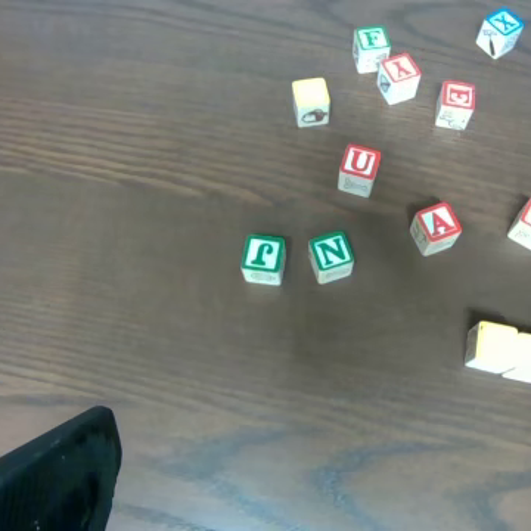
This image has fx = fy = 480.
With respect to the fingers, the green-lettered cube near 263,258 is located on the left.
